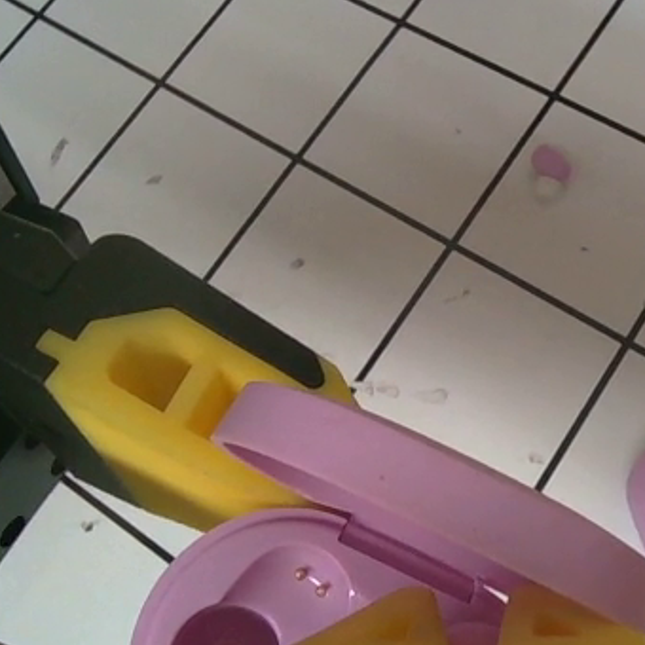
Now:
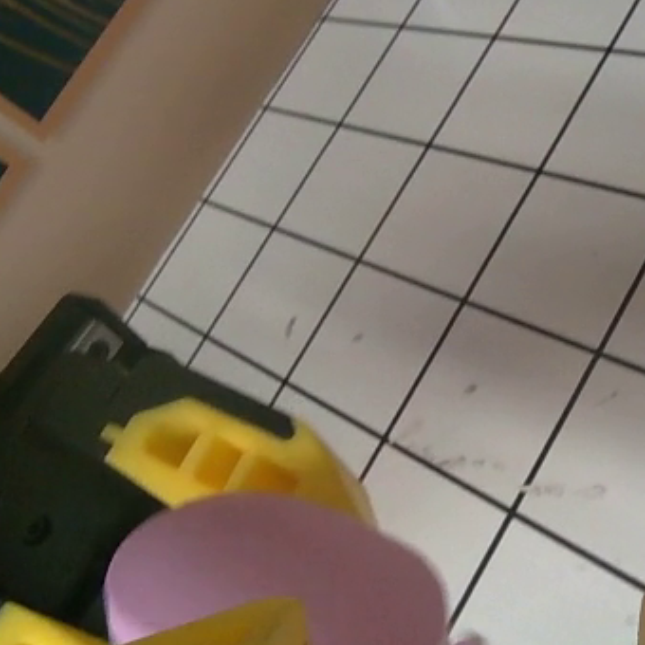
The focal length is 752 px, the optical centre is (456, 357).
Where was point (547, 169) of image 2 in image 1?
[411, 22]
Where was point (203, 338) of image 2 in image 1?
out of view
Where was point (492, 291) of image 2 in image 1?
[332, 152]
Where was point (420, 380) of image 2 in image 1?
[234, 244]
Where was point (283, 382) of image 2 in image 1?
hidden
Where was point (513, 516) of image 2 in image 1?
hidden
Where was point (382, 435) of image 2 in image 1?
hidden
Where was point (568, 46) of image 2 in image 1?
out of view
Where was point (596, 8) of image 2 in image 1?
out of view
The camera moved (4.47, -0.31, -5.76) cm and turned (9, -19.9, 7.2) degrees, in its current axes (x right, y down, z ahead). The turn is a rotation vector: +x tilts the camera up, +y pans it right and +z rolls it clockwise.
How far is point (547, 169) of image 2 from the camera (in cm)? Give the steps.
Same point in image 1: (411, 22)
Lens distortion: small
Without the rotation = (411, 22) rotated by (-9, 19.9, -7.2) degrees = (639, 140)
Parallax in x = 639 - 547 = 92 px
Pixels from centre = 639 - 456 = 183 px
Depth = (focal length * move right - pixels from centre * move ahead) / parallax = (752 * 4.47 - 183 * (-5.76)) / 92 = (3361.44 - (-1054.08)) / 92 = 4415.52 / 92 = 48.0 cm
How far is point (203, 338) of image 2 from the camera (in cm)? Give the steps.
Same point in image 1: out of view, so can't triangulate
Depth by eye ~ 57.9 cm
